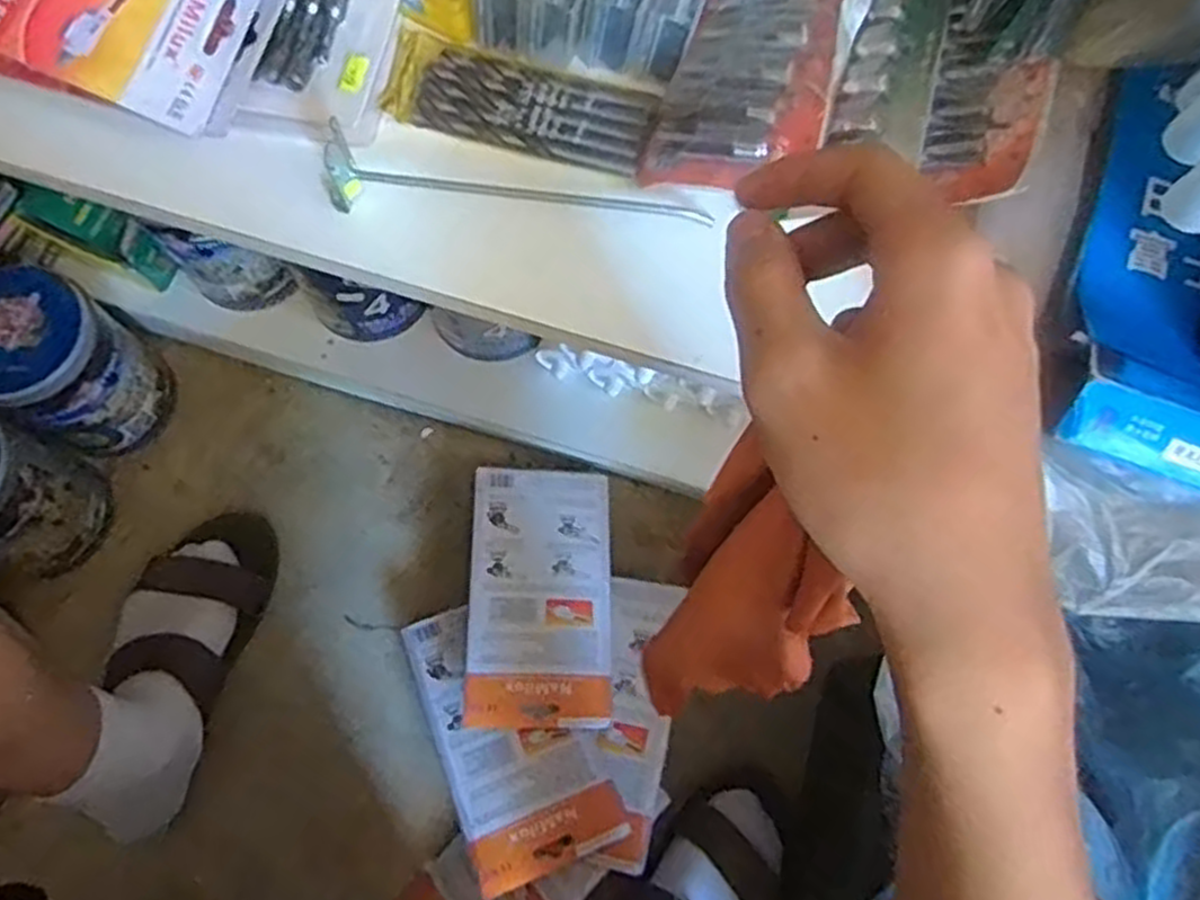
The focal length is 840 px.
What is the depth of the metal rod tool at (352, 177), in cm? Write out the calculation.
Edge pixels: (326, 131), (712, 224)
Physical size across the view ≈ 21.2 cm
Size in pixels = sqrt((712 - 326)^2 + (224 - 131)^2) = 397 px
Distance = focal length * physical size / size in pixels = 840 * 21.2 / 397 = 44.9 cm
